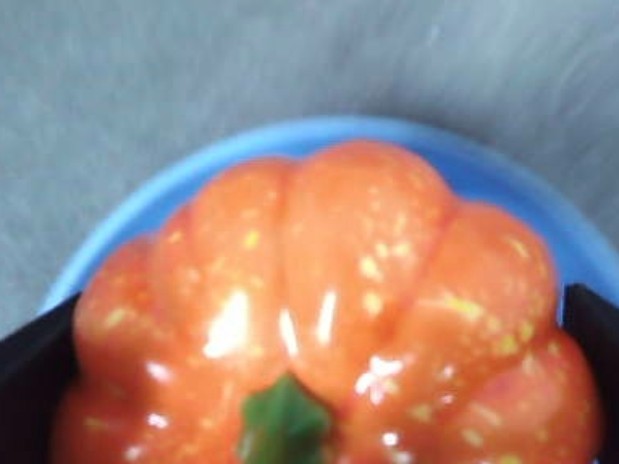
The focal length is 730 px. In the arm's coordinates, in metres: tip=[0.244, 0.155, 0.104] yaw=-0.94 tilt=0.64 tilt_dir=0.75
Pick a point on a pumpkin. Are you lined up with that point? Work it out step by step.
Pumpkin: pixel (332, 304)
Spot straight below the gripper: (333, 313)
Offset right in the image ~ 0.002 m
Offset up in the image ~ 0.000 m
Image right, in the arm's axes = (cos(yaw), sin(yaw)) = (cos(-0.94), sin(-0.94)) = (0.590, -0.808)
Image up, in the arm's axes = (-sin(yaw), cos(yaw)) = (0.808, 0.590)
Move = offset right * image right + offset up * image up = 0.002 * (0.590, -0.808) + 0.000 * (0.808, 0.590) = (0.001, -0.002) m
Target = tip + move = (0.244, 0.155) + (0.001, -0.002) = (0.245, 0.153) m
Distance to move = sqrt(0.001**2 + (-0.002)**2) = 0.002 m
Lined up (within 0.02 m)? 0.002 < 0.02, so yes
